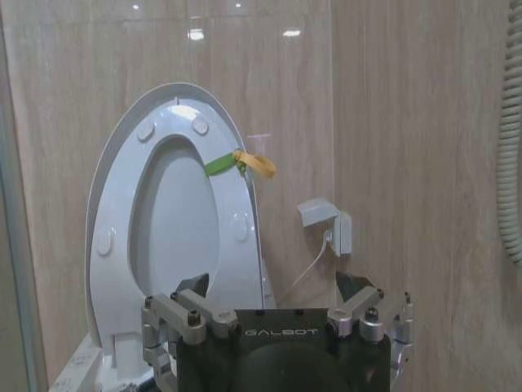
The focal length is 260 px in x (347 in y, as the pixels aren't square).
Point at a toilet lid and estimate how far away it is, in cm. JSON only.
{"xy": [167, 224], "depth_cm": 63.3}
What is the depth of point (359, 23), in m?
0.696
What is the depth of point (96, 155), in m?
0.873
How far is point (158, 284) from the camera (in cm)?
62.3
